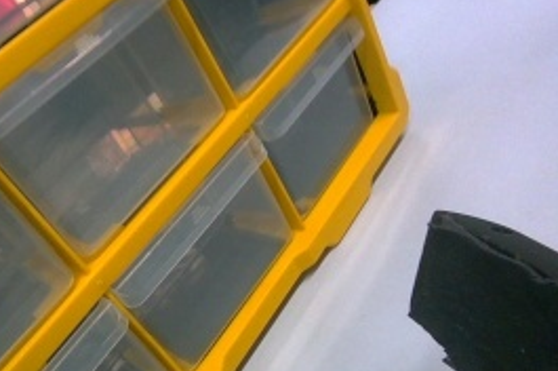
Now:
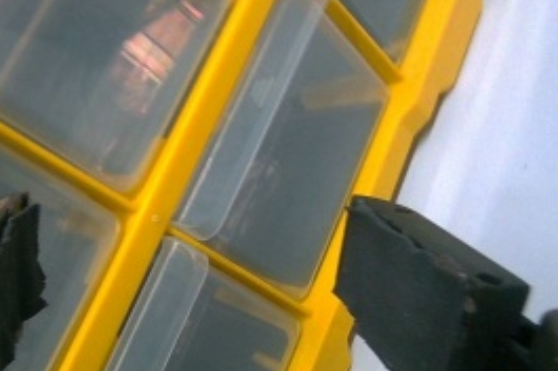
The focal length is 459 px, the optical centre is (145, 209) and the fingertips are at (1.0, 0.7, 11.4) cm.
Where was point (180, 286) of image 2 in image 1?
[102, 338]
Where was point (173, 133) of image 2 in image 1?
[130, 225]
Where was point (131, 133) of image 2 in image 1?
[101, 203]
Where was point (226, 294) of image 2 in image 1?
[133, 354]
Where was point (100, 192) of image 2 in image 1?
[62, 249]
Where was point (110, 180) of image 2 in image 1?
[73, 242]
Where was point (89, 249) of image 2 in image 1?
[42, 290]
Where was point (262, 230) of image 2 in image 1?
[175, 311]
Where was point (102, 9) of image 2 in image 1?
[100, 96]
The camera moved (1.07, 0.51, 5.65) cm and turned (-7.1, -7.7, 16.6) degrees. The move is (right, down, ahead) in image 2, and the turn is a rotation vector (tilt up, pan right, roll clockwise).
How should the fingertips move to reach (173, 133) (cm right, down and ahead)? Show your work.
Match in image 1: (130, 225)
Lens distortion: small
Without the rotation = (130, 225) rotated by (7.1, 7.7, -16.6) degrees = (188, 163)
Parallax in y = 163 − 133 = 30 px
Pixels from centre = 163 − 209 = -46 px
Depth = (focal length × move down − pixels from centre × move ahead) ÷ parallax = (459 × 0.51 − (-46) × 5.65) ÷ 30 = (234.09 − (-259.9)) ÷ 30 = 493.99 ÷ 30 = 16.5 cm
Right of the camera = (x − centre x) × depth ÷ focal length = (173 − 145) × 16.5 ÷ 459 = 1.0 cm
Down from the camera = (y − centre y) × depth ÷ focal length = (133 − 209) × 16.5 ÷ 459 = -2.7 cm
Offset = (right, down, depth) − fingertips = (1.0, -2.7, 16.5) − (1.0, 0.7, 11.4) = (0.0, -3.4, 5.1) cm
If I closed now, would that point be between the fingertips? no
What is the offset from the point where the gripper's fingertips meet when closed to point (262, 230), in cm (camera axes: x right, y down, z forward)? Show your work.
Match in image 1: (175, 311)
Lens distortion: small
Without the rotation = (175, 311) rotated by (7.1, 7.7, -16.6) degrees = (256, 233)
Parallax in x = 256 − 262 = -6 px, too small to triangulate
Estimated depth ≈ 18.3 cm
Right of the camera = (x − centre x) × depth ÷ focal length = (262 − 145) × 18.3 ÷ 459 = 4.7 cm
Down from the camera = (y − centre y) × depth ÷ focal length = (230 − 209) × 18.3 ÷ 459 = 0.8 cm
Offset = (right, down, depth) − fingertips = (4.7, 0.8, 18.3) − (1.0, 0.7, 11.4) = (3.7, 0.1, 6.9) cm
If I closed now, would that point be between the fingertips? no
